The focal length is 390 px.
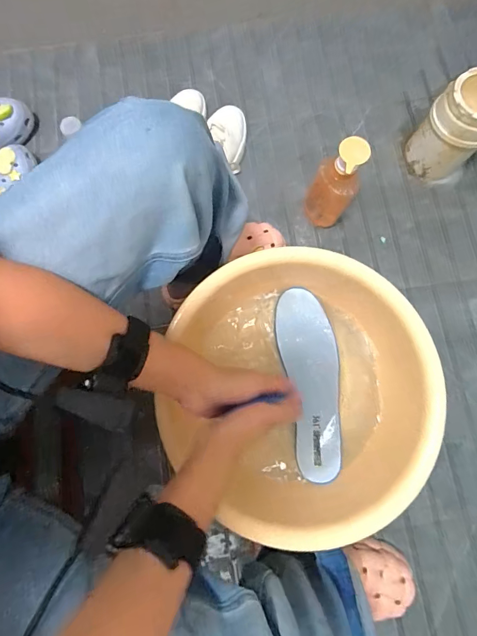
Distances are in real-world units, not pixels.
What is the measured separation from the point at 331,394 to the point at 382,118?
1.923ft

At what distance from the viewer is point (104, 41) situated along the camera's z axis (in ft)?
2.47

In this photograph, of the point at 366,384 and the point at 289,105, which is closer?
the point at 366,384

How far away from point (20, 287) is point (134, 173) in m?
0.12

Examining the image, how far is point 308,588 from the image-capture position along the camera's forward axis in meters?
0.43

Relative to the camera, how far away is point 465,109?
586 mm

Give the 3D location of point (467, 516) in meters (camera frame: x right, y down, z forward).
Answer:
(0.374, 0.316, 0.697)

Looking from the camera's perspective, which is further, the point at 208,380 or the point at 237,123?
the point at 237,123

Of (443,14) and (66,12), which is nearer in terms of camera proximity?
(66,12)

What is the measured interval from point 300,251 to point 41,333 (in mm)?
290

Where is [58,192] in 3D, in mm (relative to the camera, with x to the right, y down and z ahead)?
(-143, -101, 291)

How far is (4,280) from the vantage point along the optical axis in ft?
0.93

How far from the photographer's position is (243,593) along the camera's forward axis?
369 millimetres

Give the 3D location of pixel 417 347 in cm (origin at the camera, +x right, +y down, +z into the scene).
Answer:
(21.1, 3.1, 47.3)

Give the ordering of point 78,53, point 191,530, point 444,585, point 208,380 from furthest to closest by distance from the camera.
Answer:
point 78,53 > point 444,585 > point 208,380 > point 191,530

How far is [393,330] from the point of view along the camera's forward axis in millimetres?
499

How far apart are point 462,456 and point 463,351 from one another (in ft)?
0.58

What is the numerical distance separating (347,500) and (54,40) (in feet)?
3.23

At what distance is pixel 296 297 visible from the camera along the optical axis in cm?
52.4

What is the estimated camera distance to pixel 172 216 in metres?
0.34

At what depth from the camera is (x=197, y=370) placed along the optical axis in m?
0.39

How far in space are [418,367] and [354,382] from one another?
0.09 meters

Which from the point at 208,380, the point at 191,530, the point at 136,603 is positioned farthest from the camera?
the point at 208,380
